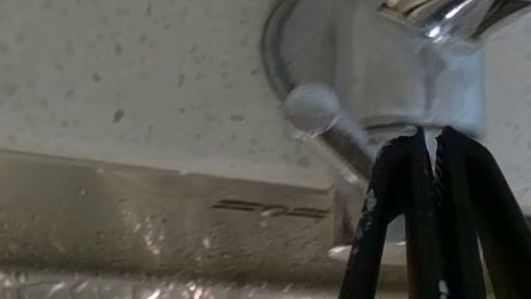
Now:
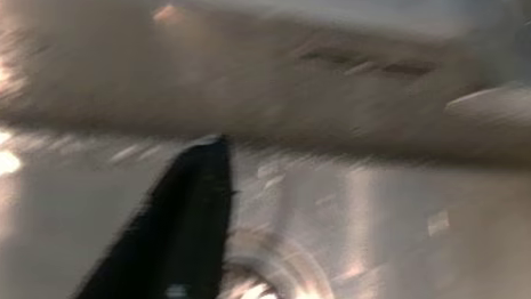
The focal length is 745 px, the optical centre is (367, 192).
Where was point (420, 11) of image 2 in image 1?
[311, 169]
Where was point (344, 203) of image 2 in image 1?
out of view
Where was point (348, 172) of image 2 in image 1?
out of view
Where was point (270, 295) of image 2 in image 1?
out of view
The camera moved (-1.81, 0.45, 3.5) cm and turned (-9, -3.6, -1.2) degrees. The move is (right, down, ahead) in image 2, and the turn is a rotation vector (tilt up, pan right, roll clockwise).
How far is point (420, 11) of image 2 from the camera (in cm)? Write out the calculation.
In image 1: (311, 169)
Lens distortion: small
Without the rotation = (311, 169) rotated by (9, 3.6, 1.2) degrees = (359, 50)
Disparity in x = 359 - 420 = -61 px
Pixels from centre = 359 - 367 = -8 px
Depth = (focal length * move right - pixels from centre * move ahead) / disparity = (745 * (-1.81) - (-8) * 3.5) / (-61) = (-1348.45 - (-28)) / (-61) = -1320.45 / (-61) = 21.6 cm
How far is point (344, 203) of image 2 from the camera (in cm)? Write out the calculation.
In image 1: out of view, so can't triangulate
Estimated depth: about 45.4 cm
